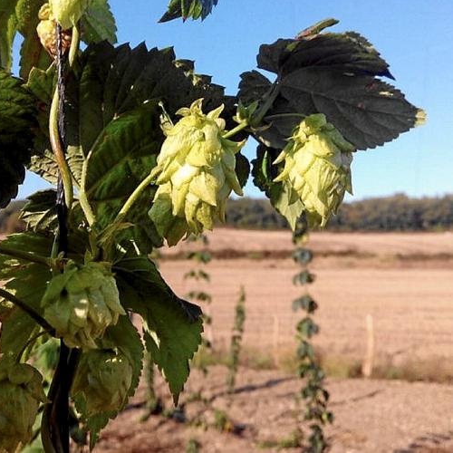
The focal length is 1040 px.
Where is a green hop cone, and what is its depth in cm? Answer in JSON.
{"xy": [193, 174], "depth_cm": 31.4}
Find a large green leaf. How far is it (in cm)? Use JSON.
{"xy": [117, 135], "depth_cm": 38.5}
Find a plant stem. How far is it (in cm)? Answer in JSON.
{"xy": [21, 306], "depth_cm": 34.5}
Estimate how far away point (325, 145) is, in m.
0.335
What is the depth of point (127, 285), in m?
0.372
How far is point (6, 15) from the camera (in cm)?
41.5
